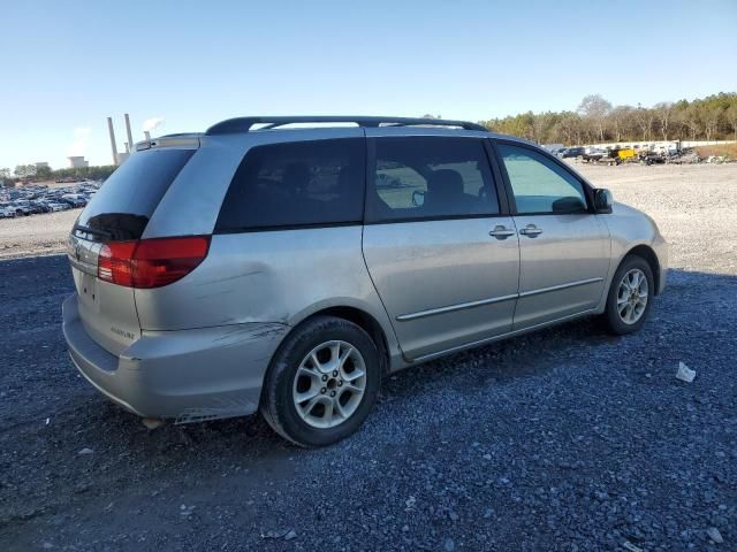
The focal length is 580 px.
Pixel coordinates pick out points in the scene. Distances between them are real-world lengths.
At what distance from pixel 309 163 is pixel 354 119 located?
0.61m

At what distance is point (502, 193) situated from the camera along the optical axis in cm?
417

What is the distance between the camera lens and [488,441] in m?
3.35

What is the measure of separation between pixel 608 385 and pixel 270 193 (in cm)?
269

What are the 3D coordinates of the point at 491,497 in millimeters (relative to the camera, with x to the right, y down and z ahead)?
(598, 1080, 2814)

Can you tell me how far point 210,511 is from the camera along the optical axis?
281cm

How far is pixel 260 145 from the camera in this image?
3.21 metres

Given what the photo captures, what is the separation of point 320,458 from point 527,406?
1.42 meters

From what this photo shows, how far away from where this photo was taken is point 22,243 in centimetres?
1847

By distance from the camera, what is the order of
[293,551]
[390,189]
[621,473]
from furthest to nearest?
1. [390,189]
2. [621,473]
3. [293,551]

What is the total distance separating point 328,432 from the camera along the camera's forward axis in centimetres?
337

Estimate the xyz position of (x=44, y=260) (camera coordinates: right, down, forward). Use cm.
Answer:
(-680, -33, 1212)

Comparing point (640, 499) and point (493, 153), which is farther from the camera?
point (493, 153)

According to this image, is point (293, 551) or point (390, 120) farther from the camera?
point (390, 120)

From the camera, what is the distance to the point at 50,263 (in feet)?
37.5

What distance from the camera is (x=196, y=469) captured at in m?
3.21

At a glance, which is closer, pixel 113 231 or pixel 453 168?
pixel 113 231

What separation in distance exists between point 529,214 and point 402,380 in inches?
61.4

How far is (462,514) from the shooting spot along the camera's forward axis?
269 centimetres

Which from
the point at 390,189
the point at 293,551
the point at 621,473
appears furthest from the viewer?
the point at 390,189

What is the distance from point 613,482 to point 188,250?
2409 millimetres

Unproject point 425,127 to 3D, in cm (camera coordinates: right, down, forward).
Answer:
(41, -106, 411)

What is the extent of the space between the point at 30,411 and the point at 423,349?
2.76 metres
